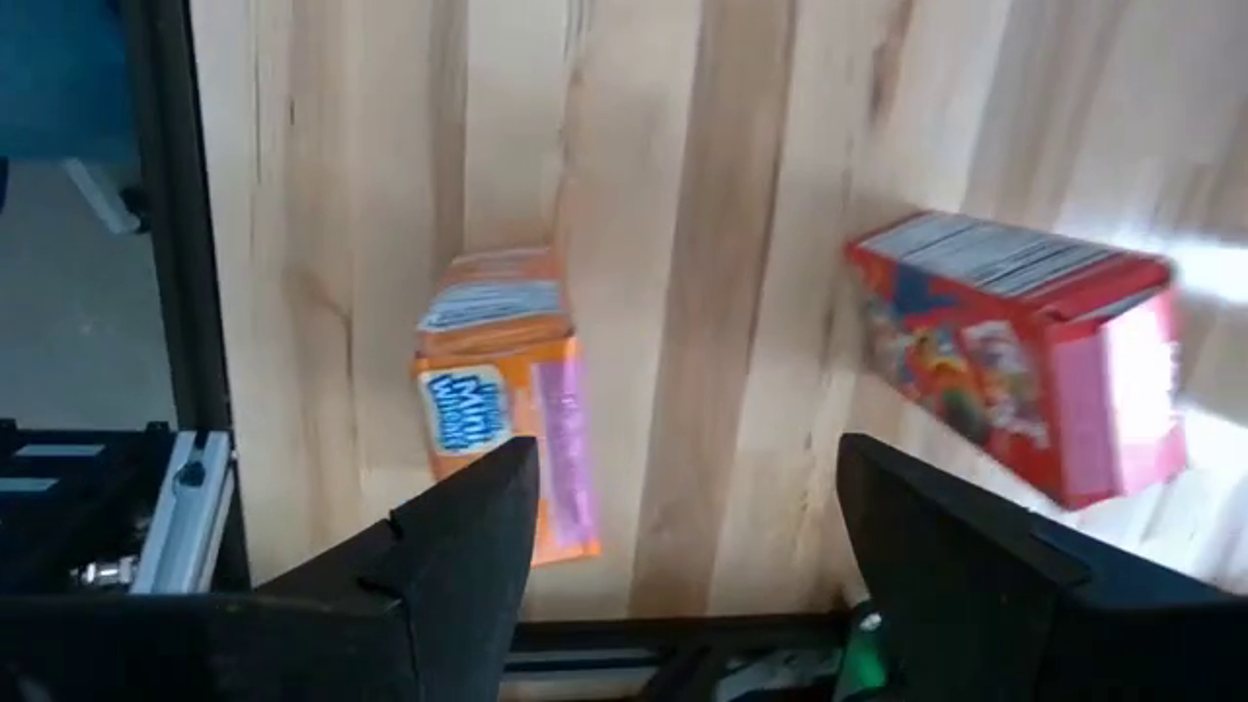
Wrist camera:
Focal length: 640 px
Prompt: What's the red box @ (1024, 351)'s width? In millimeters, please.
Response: Probably around 82 millimeters.

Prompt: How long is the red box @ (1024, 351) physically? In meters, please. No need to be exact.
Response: 0.12 meters.

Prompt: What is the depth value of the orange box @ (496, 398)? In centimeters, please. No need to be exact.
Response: It's 15 centimeters away.

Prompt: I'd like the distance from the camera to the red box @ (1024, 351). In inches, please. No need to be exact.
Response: Estimated at 8 inches.

